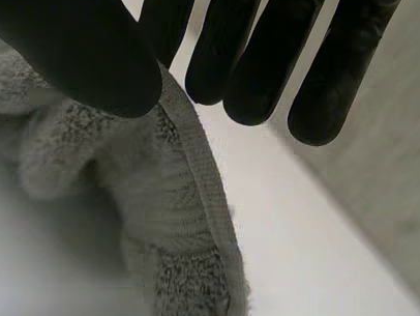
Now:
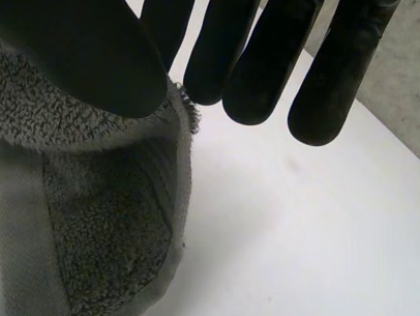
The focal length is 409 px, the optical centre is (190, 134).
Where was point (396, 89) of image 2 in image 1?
[381, 215]
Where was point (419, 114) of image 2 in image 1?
[400, 241]
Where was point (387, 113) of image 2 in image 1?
[372, 235]
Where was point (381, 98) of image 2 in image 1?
[367, 221]
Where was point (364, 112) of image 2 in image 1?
[350, 233]
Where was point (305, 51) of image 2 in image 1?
[303, 168]
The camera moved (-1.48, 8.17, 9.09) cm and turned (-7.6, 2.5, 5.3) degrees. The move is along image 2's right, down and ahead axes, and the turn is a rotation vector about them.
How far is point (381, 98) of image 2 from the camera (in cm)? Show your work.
Match in image 1: (367, 221)
Lens distortion: small
With the camera's turn undone = (367, 221) rotated by (7.6, -2.5, -5.3) degrees = (348, 149)
Disparity in y = 149 - 98 = 51 px
Pixels from centre = 149 - 134 = 15 px
Depth = (focal length × move down - pixels from centre × move ahead) / disparity = (409 × 8.17 - 15 × 9.09) / 51 = (3341.53 - 136.35) / 51 = 3205.18 / 51 = 62.8 cm
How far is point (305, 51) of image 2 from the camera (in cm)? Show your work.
Match in image 1: (303, 168)
Lens distortion: small
With the camera's turn undone = (303, 168) rotated by (7.6, -2.5, -5.3) degrees = (284, 104)
Disparity in y = 104 - 51 = 53 px
Pixels from centre = 104 - 134 = -30 px
Depth = (focal length × move down - pixels from centre × move ahead) / disparity = (409 × 8.17 - (-30) × 9.09) / 53 = (3341.53 - (-272.7)) / 53 = 3614.23 / 53 = 68.2 cm
